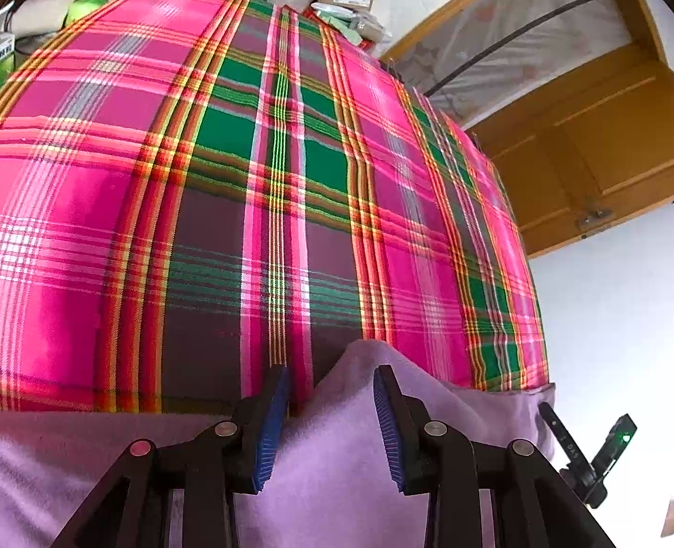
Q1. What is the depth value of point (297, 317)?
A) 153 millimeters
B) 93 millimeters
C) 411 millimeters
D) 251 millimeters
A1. A

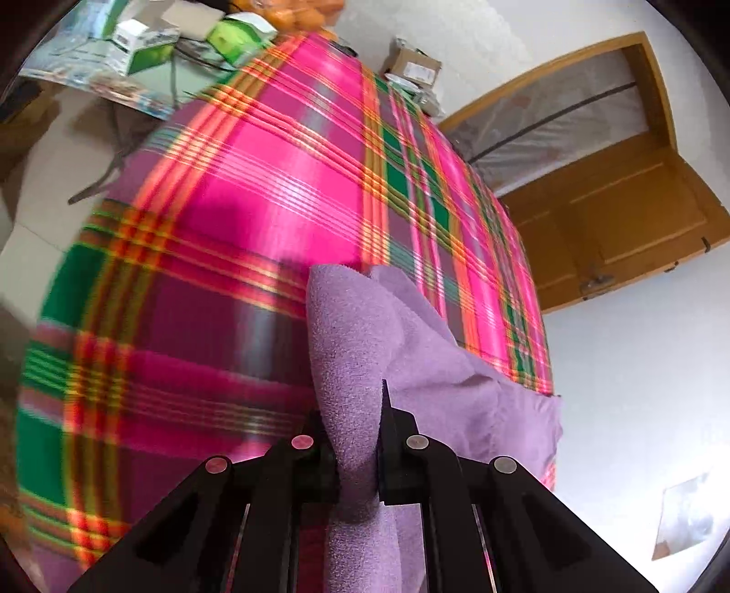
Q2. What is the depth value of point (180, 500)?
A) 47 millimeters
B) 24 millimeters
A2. A

